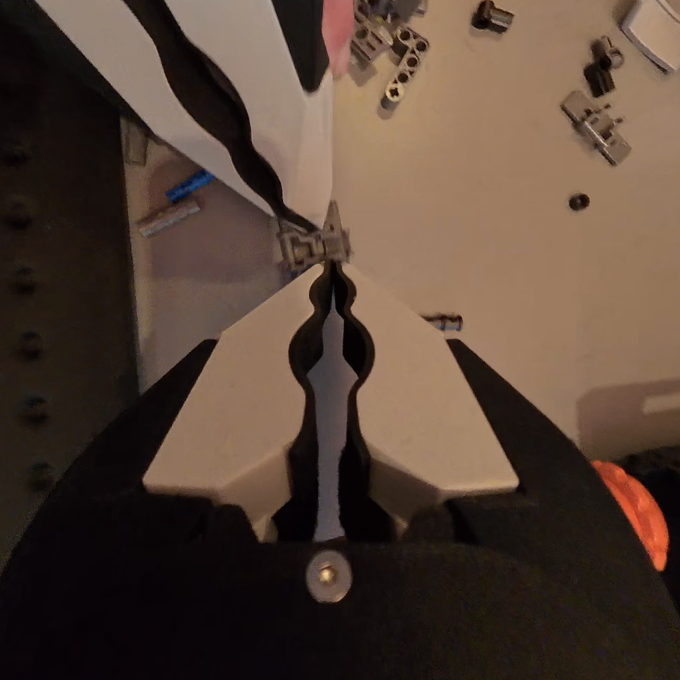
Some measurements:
Q1. What's the distance to point 356,123 from the camera position?
A1. 6.4 in

Q2. Find how much deeper point 545,443 is than point 28,600 in this image.
A2. 0.8 in

Q3. How far does the camera sit from point 534,203?
A3. 6.9 in

